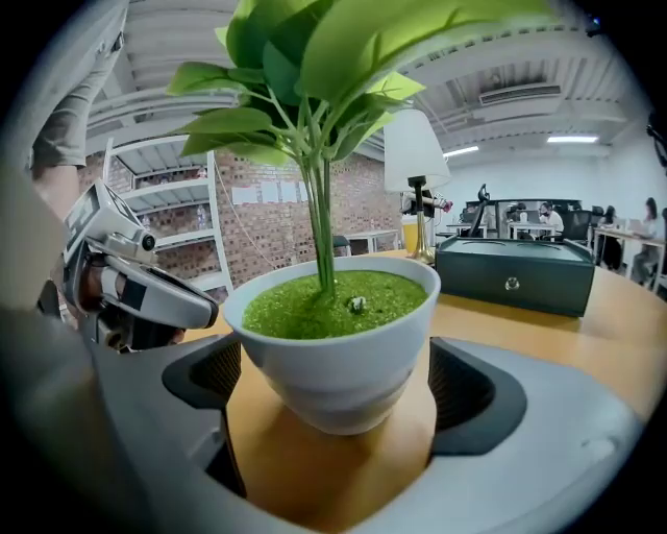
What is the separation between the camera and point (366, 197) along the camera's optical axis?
122.09 inches

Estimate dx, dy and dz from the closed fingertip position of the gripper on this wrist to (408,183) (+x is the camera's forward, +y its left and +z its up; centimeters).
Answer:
(22.3, -18.6, 24.0)

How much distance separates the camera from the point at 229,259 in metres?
1.762

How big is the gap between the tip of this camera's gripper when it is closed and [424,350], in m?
0.111

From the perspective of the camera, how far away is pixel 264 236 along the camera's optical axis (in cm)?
199.2

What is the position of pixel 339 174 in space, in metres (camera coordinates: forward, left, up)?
(2.635, -0.135, 1.582)

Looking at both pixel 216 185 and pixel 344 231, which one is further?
pixel 344 231

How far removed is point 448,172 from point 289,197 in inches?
86.40

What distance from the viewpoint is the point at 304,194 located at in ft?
7.506

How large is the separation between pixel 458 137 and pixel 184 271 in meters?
6.081

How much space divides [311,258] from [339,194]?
1.243m

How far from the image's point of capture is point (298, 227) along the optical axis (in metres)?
2.280

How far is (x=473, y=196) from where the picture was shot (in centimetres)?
346.0

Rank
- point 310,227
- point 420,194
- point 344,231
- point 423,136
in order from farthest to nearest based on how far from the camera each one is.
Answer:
point 344,231, point 310,227, point 420,194, point 423,136

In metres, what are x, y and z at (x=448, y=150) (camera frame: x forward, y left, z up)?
(3.476, -3.460, 3.320)

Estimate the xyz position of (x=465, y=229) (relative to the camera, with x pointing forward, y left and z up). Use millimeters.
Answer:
(3142, -3238, 796)

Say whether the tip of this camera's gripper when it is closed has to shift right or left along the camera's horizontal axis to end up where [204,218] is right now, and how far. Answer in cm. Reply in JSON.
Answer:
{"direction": "left", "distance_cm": 107.8}

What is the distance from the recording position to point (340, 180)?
266.6 cm

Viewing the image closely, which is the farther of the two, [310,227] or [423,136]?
[310,227]

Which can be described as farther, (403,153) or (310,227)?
(310,227)

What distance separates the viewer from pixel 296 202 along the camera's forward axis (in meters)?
2.220

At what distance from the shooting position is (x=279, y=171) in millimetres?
2006

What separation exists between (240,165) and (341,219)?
178.5 cm

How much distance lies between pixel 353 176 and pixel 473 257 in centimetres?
315.3

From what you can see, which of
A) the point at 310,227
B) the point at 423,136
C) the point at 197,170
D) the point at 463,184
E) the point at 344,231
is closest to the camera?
the point at 423,136

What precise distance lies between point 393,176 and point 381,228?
3358 millimetres

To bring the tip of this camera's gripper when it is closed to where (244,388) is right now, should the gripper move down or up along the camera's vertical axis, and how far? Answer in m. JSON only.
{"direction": "down", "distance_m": 0.067}
